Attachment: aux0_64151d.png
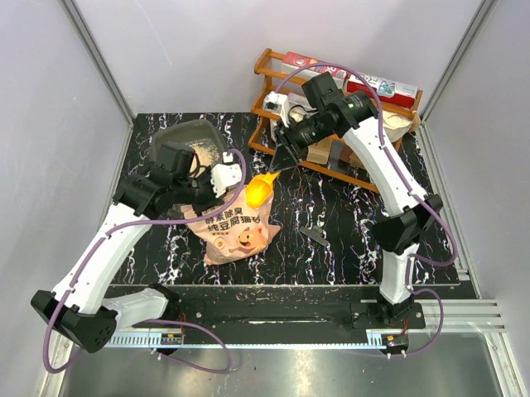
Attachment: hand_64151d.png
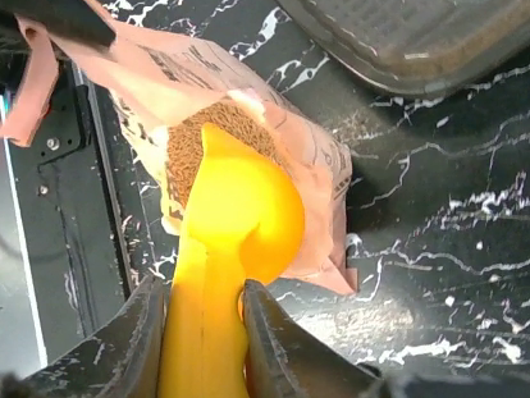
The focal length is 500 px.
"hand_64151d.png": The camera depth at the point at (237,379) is 11cm.
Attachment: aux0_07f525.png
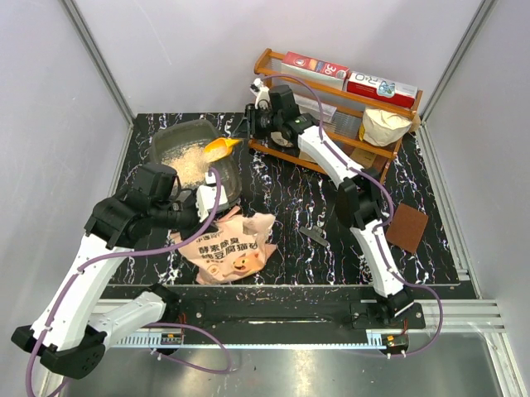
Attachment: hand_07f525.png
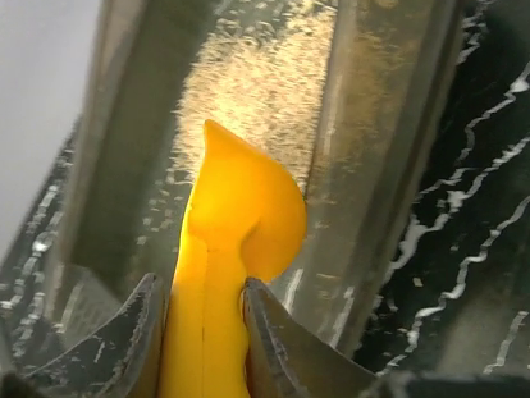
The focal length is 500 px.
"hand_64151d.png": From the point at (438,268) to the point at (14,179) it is 47cm.
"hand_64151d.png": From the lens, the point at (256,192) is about 19cm away.
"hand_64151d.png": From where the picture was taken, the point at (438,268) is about 41cm away.
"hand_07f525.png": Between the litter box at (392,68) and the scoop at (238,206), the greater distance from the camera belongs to the litter box.
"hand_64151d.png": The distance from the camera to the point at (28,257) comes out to 55cm.
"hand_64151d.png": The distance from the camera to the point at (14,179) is 57cm.
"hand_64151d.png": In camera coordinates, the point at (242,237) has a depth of 17cm.
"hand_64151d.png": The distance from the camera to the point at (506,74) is 41cm.
